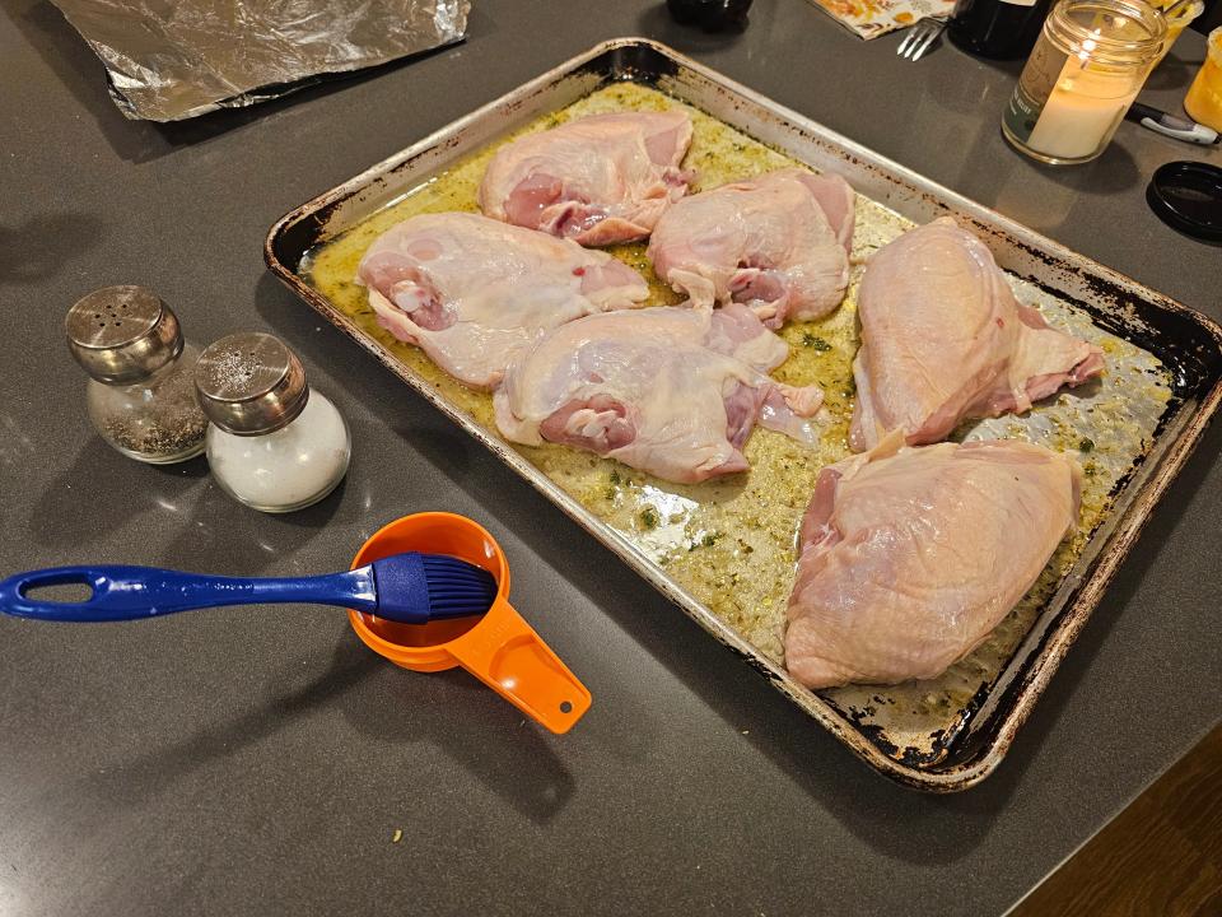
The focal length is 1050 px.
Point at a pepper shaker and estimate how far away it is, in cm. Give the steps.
Pixel: (138, 375)
Opposite edges: (102, 288), (175, 461)
Size in the image = √((175 − 102)² + (461 − 288)²) = 188 px
Actual size ≈ 9.0 cm
Distance = focal length × actual size ÷ size in the image = 1050 × 9.0 ÷ 188 = 50.3 cm
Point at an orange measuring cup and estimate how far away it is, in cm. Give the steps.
Pixel: (477, 634)
Opposite edges: (376, 533), (572, 724)
Size in the image = √((572 − 376)² + (724 − 533)²) = 274 px
Actual size ≈ 12.4 cm
Distance = focal length × actual size ÷ size in the image = 1050 × 12.4 ÷ 274 = 47.5 cm
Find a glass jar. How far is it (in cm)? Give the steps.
Pixel: (269, 426)
Opposite edges: (223, 338), (311, 503)
Size in the image = √((311 − 223)² + (503 − 338)²) = 187 px
Actual size ≈ 9.3 cm
Distance = focal length × actual size ÷ size in the image = 1050 × 9.3 ÷ 187 = 52.2 cm
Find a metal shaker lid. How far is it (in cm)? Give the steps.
Pixel: (122, 334)
Opposite edges: (64, 329), (181, 336)
Size in the image = √((181 − 64)² + (336 − 329)²) = 117 px
Actual size ≈ 5.4 cm
Distance = focal length × actual size ÷ size in the image = 1050 × 5.4 ÷ 117 = 48.5 cm
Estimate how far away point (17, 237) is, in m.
0.673
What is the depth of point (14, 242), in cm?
67.0
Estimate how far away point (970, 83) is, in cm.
83.4
